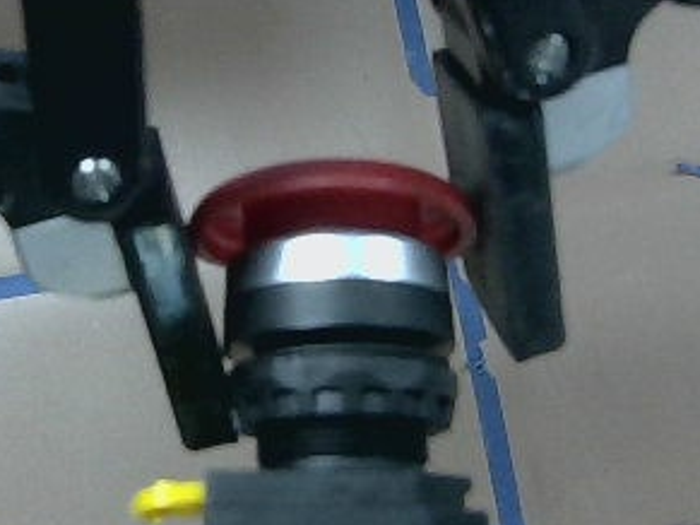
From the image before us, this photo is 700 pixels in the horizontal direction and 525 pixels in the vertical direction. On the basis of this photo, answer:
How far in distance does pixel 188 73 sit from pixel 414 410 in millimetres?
389

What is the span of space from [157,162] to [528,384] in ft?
1.210

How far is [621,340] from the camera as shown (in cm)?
48.7

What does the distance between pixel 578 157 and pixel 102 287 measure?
6.4 cm

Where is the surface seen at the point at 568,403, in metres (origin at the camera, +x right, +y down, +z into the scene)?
(0.091, 0.058, 0.483)

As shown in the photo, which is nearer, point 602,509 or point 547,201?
point 547,201

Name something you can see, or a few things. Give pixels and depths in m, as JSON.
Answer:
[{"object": "button", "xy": [335, 384], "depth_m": 0.141}]

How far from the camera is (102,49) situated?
11.8cm

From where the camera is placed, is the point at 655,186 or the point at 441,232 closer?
the point at 441,232

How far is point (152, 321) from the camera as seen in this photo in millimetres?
144

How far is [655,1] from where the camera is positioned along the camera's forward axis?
0.138 meters

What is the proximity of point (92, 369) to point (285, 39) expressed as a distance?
6.79 inches

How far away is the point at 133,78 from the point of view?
12.1 cm

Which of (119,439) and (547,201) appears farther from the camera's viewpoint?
(119,439)

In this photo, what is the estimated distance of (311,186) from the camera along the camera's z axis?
0.487 feet

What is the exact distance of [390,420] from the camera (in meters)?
0.143

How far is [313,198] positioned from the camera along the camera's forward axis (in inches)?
5.87

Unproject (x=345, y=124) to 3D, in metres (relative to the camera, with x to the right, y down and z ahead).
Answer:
(-0.002, -0.063, 0.504)
